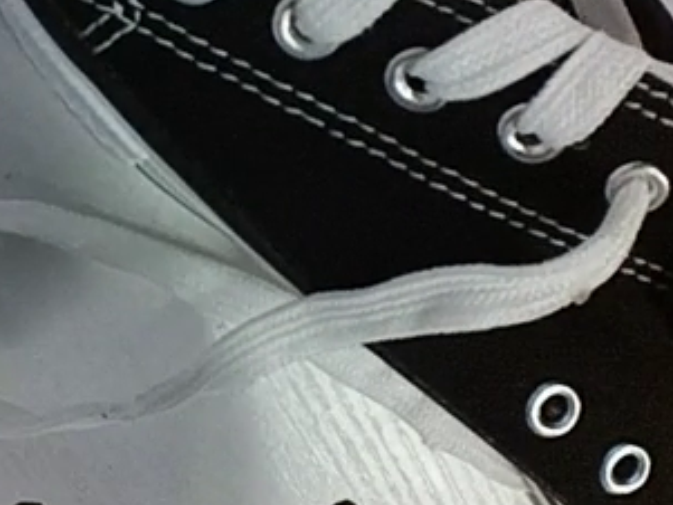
The z-distance from the camera to point <472, 191> is 0.099 m.
Depth-wise, point <184, 262> exceeds point <573, 86> by 0.039 m.
The 3D distance between point <59, 117> and point <358, 72> comes to 0.060 m.
Between point <128, 479> and point <352, 305>, the lens is nearest to point <352, 305>.
For point <358, 72> versus point <59, 117>, closer to the camera is point <358, 72>.
